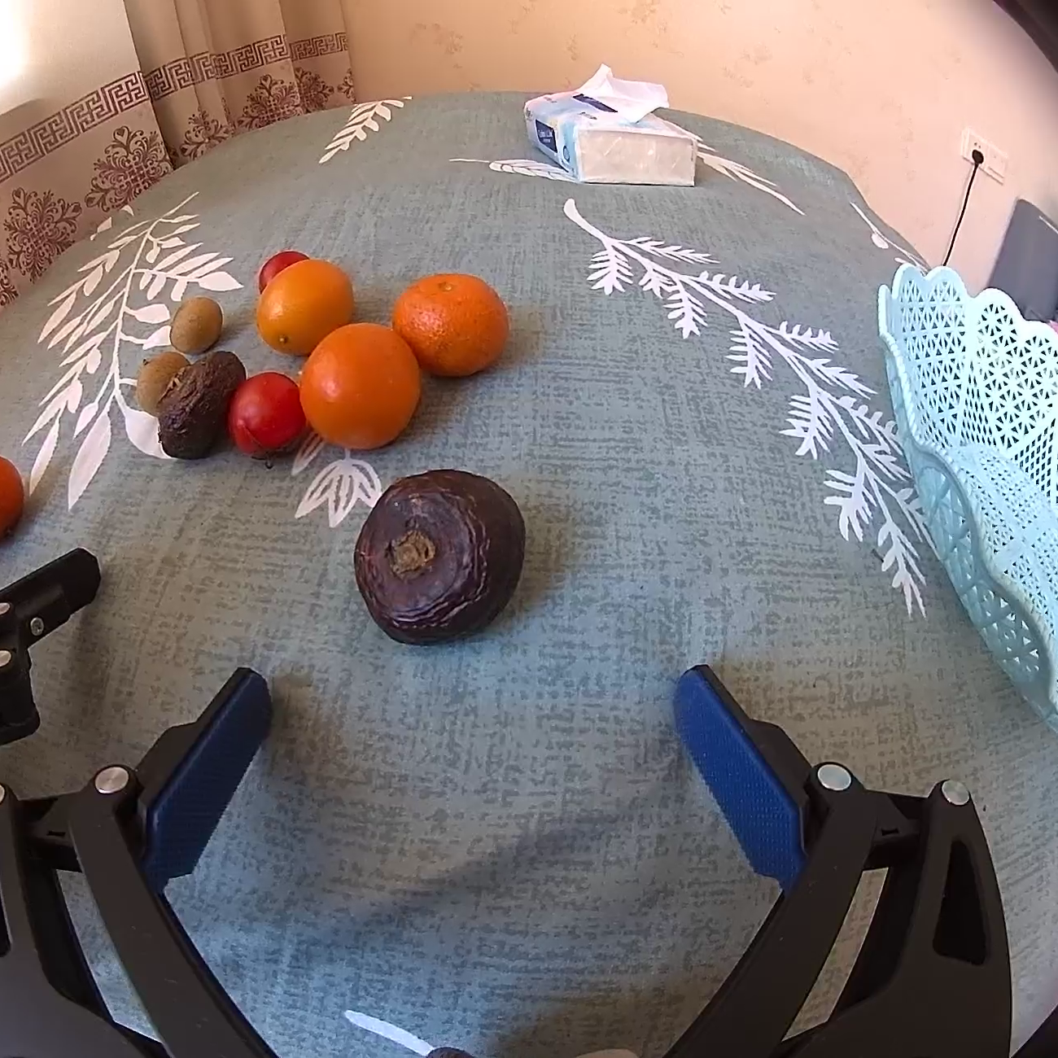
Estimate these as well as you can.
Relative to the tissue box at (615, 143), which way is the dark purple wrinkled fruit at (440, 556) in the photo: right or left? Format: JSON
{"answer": "left"}

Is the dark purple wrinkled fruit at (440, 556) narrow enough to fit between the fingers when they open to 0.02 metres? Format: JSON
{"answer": false}

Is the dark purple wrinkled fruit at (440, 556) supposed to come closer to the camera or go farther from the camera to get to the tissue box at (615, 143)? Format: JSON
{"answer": "farther"}

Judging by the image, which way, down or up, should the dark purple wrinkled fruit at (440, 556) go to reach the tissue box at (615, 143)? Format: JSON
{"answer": "up"}

